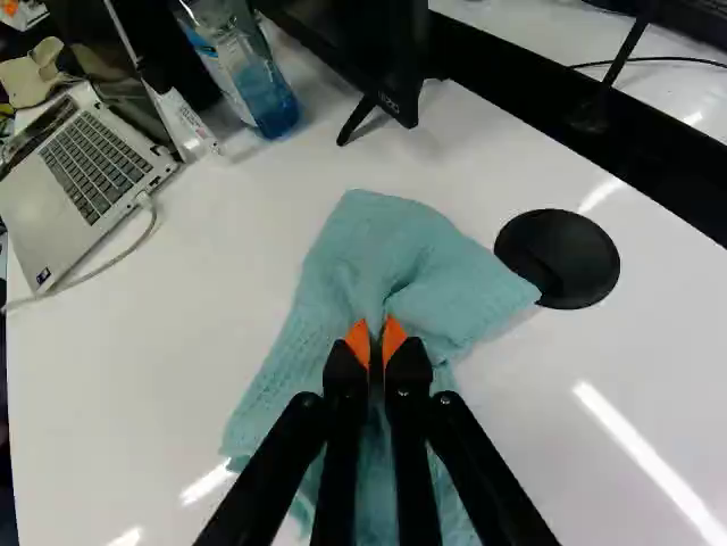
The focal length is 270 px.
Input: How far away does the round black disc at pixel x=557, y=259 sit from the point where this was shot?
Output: 21.4 centimeters
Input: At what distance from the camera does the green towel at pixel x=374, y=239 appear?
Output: 23.6 centimeters
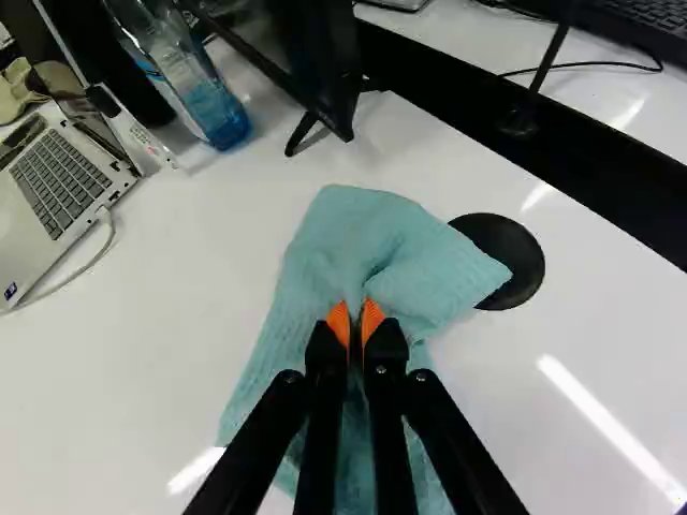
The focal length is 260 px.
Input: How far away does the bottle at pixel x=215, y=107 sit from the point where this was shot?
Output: 28.9 centimeters
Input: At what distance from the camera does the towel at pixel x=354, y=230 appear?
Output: 23.5 centimeters
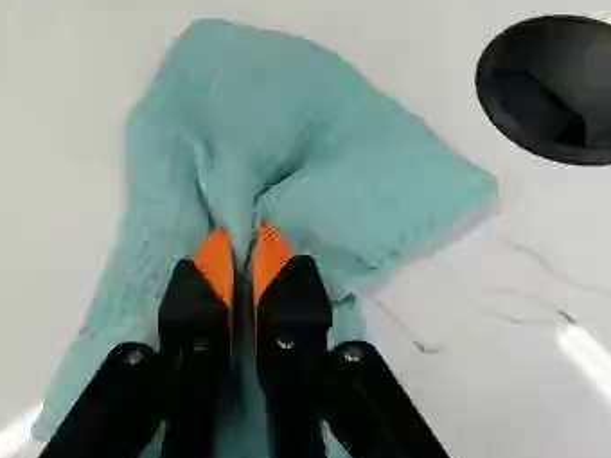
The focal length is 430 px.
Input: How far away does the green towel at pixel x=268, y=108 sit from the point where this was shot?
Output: 21.9 centimeters
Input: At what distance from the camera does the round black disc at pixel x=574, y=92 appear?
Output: 23.3 centimeters
